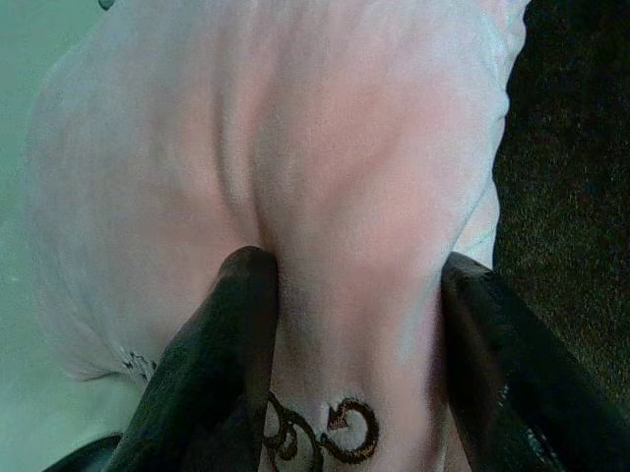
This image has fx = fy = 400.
> How much farther from the viewer is the spot at pixel x=141, y=213 than the spot at pixel x=320, y=169? Measure in centimetres.
Roughly 3.5 centimeters
> Estimate depth: the spot at pixel x=160, y=206. Measure in centimetres.
Roughly 11.7 centimeters
> hey which is further back, the spot at pixel x=185, y=67 or the spot at pixel x=320, y=326
The spot at pixel x=185, y=67
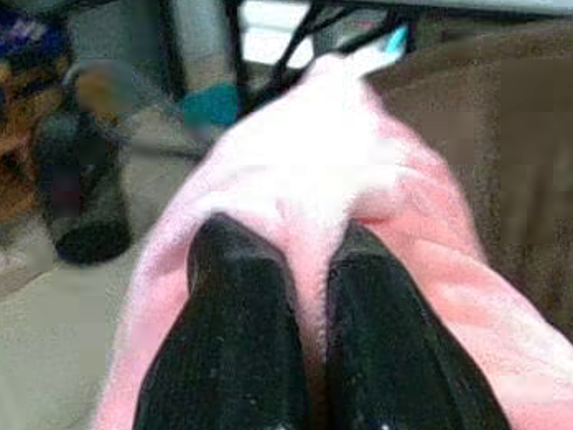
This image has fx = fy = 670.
> How much farther from the viewer is the spot at pixel x=563, y=119 than the spot at pixel x=440, y=351? Measure in centimetres.
Roughly 53.0 centimeters
> Estimate depth: the spot at pixel x=288, y=325. Measure in centimetres.
Roughly 7.0 centimeters
> hey which is further back, the spot at pixel x=522, y=343 or the spot at pixel x=511, y=252
The spot at pixel x=511, y=252
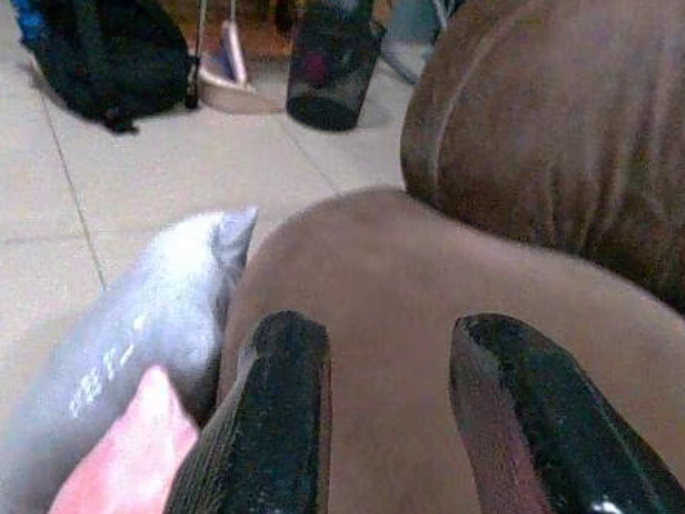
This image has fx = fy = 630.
> Estimate depth: the spot at pixel x=544, y=411. Measure in centimetres.
Roughly 6.7 centimeters
> hey which is further back, the spot at pixel x=659, y=160 or the spot at pixel x=514, y=463
The spot at pixel x=659, y=160
